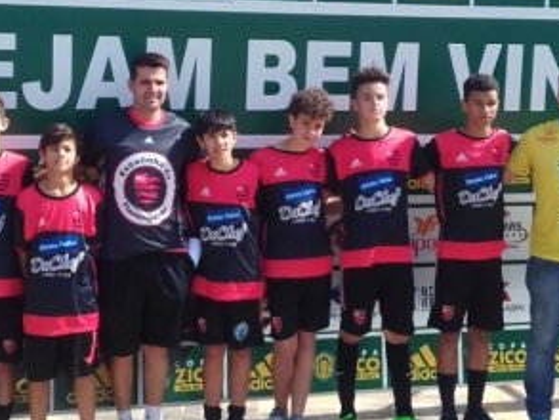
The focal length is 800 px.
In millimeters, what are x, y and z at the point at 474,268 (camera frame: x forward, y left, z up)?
(4369, -1045, -307)

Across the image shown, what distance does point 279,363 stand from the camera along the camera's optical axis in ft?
14.2

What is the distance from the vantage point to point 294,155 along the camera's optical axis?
421 cm

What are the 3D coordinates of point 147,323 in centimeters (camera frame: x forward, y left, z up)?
(418, 68, -58)

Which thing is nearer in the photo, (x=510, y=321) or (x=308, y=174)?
(x=308, y=174)

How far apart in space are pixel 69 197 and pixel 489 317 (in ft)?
7.54

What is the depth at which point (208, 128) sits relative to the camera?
409 centimetres

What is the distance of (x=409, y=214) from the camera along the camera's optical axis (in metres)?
4.78

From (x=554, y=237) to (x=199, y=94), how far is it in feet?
6.93

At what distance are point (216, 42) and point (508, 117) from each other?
1.84 metres

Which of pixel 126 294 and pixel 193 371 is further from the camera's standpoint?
pixel 193 371

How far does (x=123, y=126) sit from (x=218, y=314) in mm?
1084

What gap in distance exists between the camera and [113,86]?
176 inches

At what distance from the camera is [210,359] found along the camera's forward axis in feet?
14.1

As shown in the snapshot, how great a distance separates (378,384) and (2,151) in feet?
8.54

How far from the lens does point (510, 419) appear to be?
16.2ft

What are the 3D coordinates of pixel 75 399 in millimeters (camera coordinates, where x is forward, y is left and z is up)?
(4751, 1183, -1092)

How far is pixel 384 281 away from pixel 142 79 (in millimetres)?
1649

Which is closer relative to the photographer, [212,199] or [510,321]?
[212,199]

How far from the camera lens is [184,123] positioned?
425cm

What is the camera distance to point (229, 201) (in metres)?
4.13
